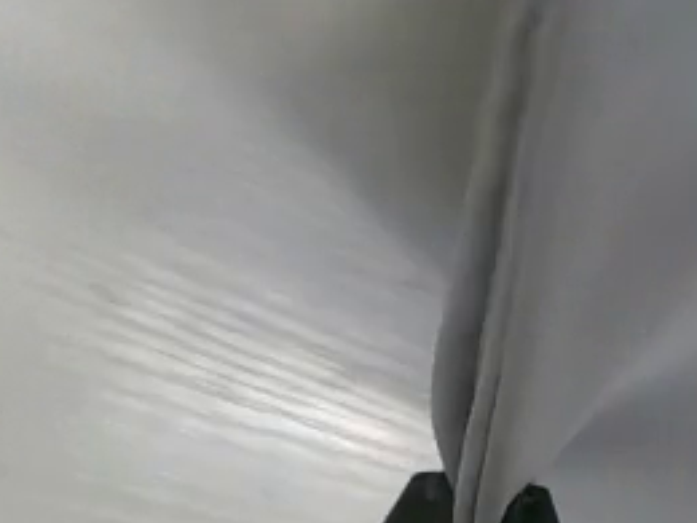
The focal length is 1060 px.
Is the point at column 398, row 20 nearer than 0.096 m to the camera or not? Return a boolean. -> False
Please determine whether the point at column 585, row 500 is closer to the camera than the point at column 612, row 229. Return a boolean. -> False
how far away is the point at column 601, row 371 from the camera in this shot
I need it in metres. Reply in plain English. -> About 0.23 m from the camera.
Along the viewing direction, how far away is the point at column 116, row 379, in metres? Reply in plain English. -> It's about 0.20 m away.
